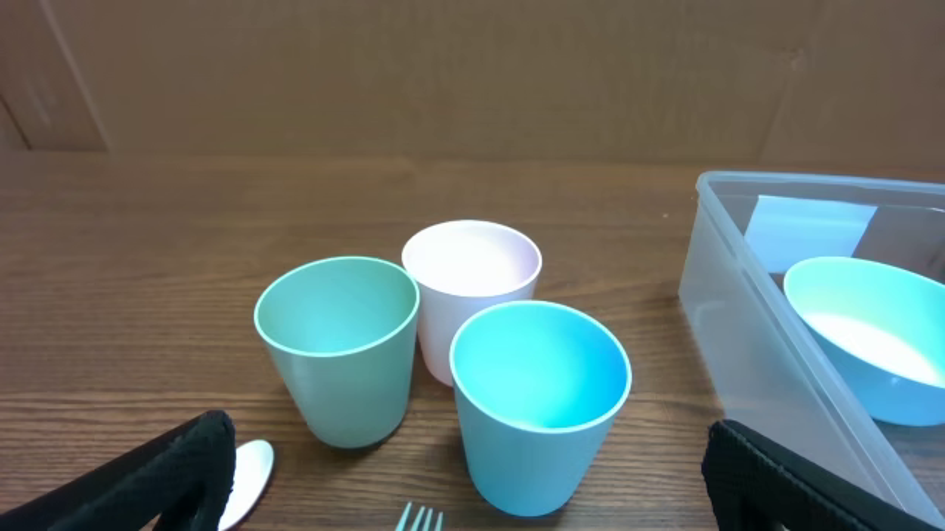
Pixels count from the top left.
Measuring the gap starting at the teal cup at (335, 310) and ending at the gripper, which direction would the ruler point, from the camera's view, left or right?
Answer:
right
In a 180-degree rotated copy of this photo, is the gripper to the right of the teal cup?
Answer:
no
